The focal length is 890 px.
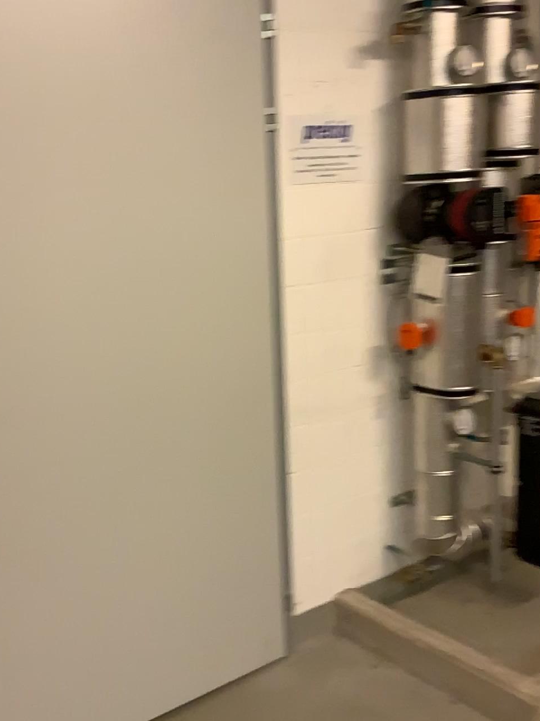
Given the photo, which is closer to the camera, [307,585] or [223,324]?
[223,324]

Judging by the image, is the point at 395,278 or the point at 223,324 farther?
the point at 395,278

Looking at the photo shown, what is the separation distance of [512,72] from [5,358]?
1968 millimetres

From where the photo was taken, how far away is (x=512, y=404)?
10.2ft

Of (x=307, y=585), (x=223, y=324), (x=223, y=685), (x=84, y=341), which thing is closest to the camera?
(x=84, y=341)

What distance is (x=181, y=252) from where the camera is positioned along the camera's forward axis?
2454mm

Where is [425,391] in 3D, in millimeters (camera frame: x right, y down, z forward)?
(504, 102, 2929)

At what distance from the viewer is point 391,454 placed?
3.16 m

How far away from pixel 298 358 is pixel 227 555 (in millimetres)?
643

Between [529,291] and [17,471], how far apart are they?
2.05 metres

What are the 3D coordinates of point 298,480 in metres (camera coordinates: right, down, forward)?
(0.09, 0.38, 2.88)

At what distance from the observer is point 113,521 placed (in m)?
2.44

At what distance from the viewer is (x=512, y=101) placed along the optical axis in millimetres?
2882

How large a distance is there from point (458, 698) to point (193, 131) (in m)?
1.80

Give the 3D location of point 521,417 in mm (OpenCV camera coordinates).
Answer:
(850, 191, 3049)

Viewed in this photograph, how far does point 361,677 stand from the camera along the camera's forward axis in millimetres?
2785

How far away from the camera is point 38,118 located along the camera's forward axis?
2128 mm

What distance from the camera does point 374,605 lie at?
2976 mm

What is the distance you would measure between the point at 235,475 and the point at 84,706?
77 cm

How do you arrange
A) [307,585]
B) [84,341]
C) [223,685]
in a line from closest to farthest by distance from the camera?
[84,341] < [223,685] < [307,585]

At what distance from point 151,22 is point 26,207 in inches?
23.5

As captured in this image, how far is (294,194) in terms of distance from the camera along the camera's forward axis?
2688mm
